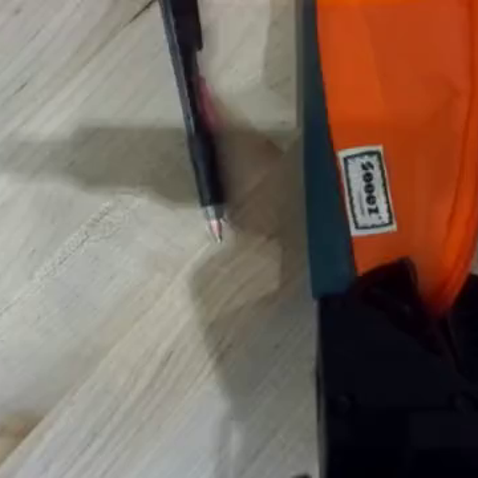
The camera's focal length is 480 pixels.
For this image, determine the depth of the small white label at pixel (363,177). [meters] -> 0.192 meters.
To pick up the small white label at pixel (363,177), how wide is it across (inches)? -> Looks like 0.7 inches.
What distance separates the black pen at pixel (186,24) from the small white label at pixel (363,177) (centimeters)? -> Best guess: 11.0 centimeters.
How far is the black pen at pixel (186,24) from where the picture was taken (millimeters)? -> Its depth is about 221 millimeters.
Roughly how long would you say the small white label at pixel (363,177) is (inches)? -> Roughly 1.3 inches.
